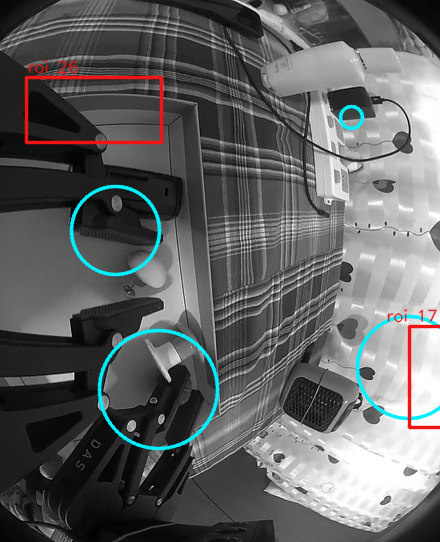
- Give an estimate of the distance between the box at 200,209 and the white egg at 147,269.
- 43 mm
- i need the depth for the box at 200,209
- 110 mm
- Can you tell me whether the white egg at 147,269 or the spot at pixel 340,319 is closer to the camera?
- the white egg at 147,269
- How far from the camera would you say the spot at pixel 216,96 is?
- 126 mm
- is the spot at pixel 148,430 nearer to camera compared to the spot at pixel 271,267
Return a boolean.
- true
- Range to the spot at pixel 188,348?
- 132 mm
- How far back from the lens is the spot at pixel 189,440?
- 126 mm
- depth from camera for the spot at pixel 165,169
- 121 mm
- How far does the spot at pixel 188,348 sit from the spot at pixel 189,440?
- 85 mm
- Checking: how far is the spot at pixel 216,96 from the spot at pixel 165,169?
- 84 mm
